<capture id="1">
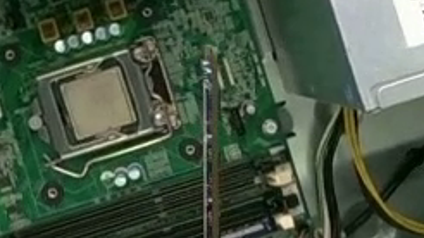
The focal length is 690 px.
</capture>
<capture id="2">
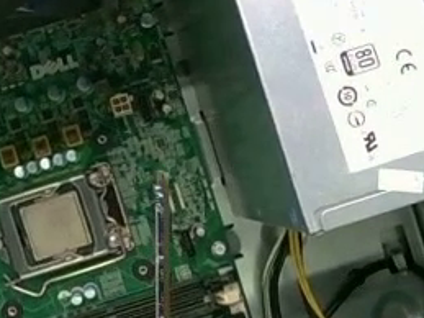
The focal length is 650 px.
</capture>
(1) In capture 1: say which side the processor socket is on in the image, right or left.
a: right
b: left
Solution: b
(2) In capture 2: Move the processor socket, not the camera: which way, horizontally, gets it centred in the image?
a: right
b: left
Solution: a
